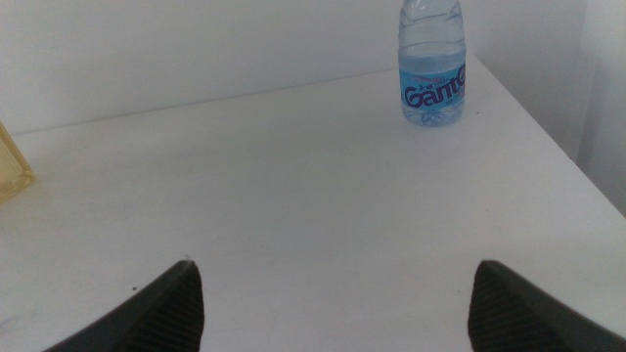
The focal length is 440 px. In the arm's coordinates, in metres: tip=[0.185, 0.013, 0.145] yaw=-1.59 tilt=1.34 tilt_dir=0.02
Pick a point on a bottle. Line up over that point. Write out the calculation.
Bottle: pixel (431, 37)
Where the gripper would land: below the image
Offset right in the image ≈ 0.098 m
Offset up in the image ≈ 0.337 m
Image right, in the arm's axes = (cos(yaw), sin(yaw)) = (cos(-1.59), sin(-1.59)) = (-0.019, -1.000)
Image up, in the arm's axes = (-sin(yaw), cos(yaw)) = (1.000, -0.019)
Move = offset right × image right + offset up × image up = 0.098 × (-0.019, -1.000) + 0.337 × (1.000, -0.019) = (0.335, -0.104) m
Goal = tip + move = (0.185, 0.013) + (0.335, -0.104) = (0.520, -0.091) m
Length of the move = √(0.335² + (-0.104)²) = 0.351 m
Lined up to begin with (within 0.02 m)? 0.351 ≥ 0.02, so no
